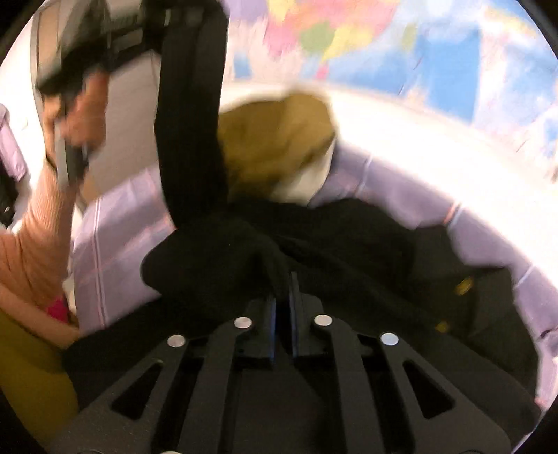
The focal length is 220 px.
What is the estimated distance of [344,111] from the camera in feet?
1.118

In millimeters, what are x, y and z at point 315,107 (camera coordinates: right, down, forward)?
(62, -206, 330)

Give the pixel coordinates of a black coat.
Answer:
(349,244)

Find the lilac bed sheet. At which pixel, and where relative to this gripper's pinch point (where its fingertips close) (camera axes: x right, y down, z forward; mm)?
[115,238], offset (-300, -14, 177)

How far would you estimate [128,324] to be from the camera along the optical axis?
18.4 cm

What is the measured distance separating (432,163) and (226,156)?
0.298 meters

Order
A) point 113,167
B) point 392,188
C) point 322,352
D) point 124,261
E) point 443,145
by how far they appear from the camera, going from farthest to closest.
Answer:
point 113,167
point 392,188
point 124,261
point 443,145
point 322,352

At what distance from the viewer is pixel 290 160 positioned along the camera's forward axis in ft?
0.885

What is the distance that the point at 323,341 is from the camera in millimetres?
72

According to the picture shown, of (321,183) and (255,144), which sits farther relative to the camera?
(321,183)

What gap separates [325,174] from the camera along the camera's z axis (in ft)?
1.137

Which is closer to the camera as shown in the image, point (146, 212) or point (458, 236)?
point (458, 236)

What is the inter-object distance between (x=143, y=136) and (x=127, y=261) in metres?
1.324

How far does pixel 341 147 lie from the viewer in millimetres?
377

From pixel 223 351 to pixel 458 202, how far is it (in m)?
0.338

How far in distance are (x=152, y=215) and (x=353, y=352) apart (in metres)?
0.384

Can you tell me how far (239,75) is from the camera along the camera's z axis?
1.744 feet

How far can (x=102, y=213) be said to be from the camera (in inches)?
14.35

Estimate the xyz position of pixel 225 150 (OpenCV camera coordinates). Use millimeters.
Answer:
(-72, -99, 266)
